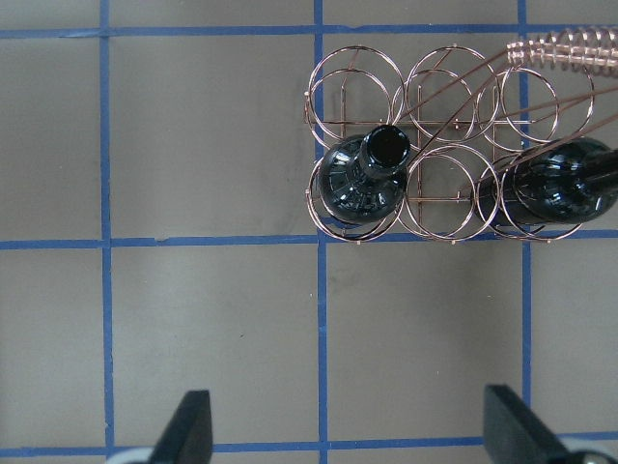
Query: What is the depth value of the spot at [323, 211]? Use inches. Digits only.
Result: 19.7
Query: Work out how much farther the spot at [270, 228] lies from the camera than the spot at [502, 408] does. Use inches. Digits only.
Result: 14.9
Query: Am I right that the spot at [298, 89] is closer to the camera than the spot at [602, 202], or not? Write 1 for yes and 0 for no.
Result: 0
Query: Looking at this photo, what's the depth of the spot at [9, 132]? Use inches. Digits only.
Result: 19.7
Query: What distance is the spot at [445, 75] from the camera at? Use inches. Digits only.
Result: 20.2
